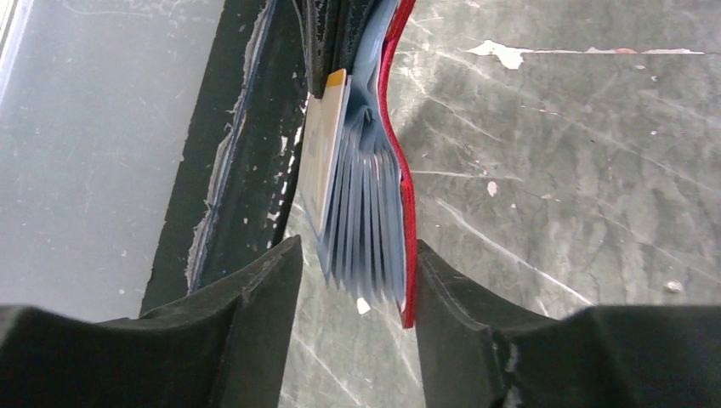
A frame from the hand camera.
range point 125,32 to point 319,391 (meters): 0.410
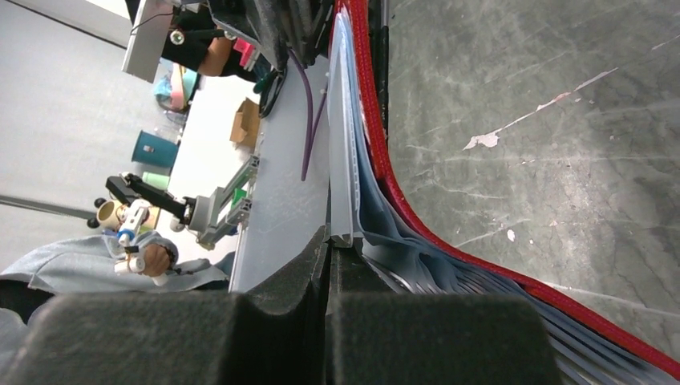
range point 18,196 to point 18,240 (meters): 0.285
